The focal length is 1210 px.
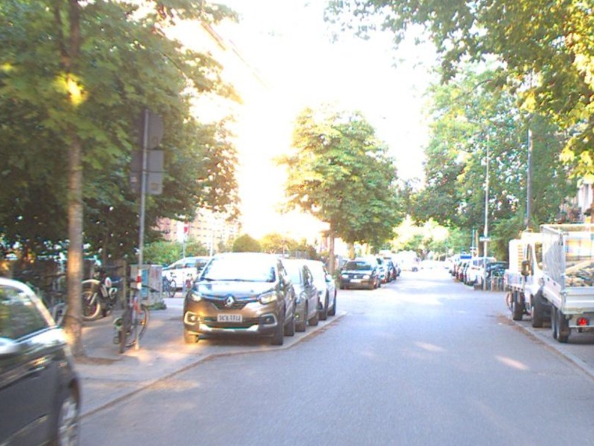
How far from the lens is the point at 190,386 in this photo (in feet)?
50.0

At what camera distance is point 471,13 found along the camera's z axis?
82.7 feet

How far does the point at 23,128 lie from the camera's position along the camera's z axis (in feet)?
63.3

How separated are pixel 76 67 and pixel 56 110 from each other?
0.65m

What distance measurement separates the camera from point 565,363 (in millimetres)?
18145

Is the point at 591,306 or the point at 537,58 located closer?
the point at 591,306

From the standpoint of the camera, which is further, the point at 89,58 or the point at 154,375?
the point at 89,58

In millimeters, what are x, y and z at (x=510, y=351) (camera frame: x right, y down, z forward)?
(3644, 2086, 20429)

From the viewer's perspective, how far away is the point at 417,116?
56.8 meters

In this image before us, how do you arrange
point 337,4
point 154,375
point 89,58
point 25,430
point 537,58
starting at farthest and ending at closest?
1. point 537,58
2. point 337,4
3. point 89,58
4. point 154,375
5. point 25,430

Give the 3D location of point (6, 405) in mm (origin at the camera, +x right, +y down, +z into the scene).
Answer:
(-1804, 1093, 7859)

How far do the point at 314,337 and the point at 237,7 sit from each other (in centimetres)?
768

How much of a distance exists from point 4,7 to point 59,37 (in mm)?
4236

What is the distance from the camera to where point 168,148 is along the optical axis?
20.5 metres

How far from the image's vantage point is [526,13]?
998 inches

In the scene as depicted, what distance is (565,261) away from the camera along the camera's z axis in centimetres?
2185

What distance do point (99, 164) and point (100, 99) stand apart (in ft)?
12.5

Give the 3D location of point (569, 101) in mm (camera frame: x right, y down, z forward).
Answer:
(6421, -2751, 28171)

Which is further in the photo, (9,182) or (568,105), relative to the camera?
(568,105)

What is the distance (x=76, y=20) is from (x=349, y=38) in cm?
879

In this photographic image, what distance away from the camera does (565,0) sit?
68.1 ft

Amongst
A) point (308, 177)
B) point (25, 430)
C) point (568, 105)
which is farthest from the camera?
point (308, 177)

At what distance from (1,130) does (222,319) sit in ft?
15.5
